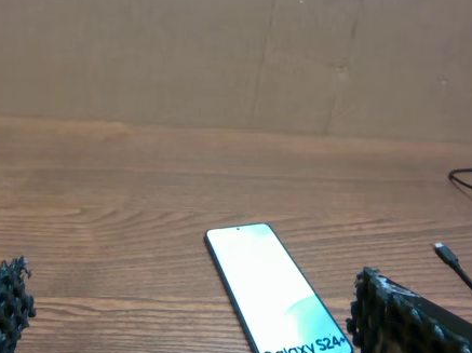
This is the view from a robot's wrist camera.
1. How far should the hand move laterally to line up with the phone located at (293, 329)?
Options: right 0.078 m | left 0.078 m
right 0.078 m
2. What advance is still needed to bring the fingertips level with the phone?
Options: 0.230 m | 0.119 m
0.119 m
3. From the hand camera, give the phone's vertical offset from the gripper centerline.
Options: up 0.165 m | down 0.165 m
down 0.165 m
